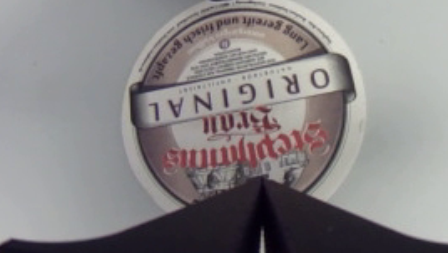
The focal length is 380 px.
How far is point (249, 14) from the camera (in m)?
0.160
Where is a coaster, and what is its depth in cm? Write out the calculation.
Position in the image: (244, 108)
Edge pixels: (124, 109), (361, 91)
Size in the image = √((361 − 124)² + (109 − 91)²) = 238 px
Physical size ≈ 9.7 cm
Depth = focal length × physical size ÷ size in the image = 380 × 9.7 ÷ 238 = 15.5 cm
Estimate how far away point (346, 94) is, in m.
0.145
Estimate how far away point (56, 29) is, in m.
0.174
